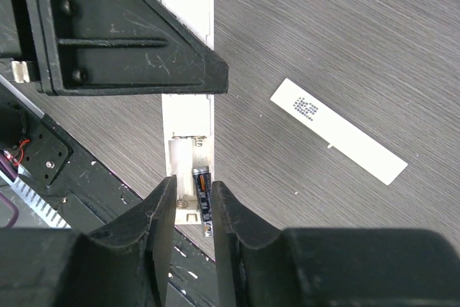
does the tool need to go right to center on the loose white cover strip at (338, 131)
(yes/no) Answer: yes
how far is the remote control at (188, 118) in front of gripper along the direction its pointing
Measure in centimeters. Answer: 3.2 cm along the approach axis.
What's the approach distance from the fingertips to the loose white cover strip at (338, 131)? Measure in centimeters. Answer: 12.2 cm along the approach axis.
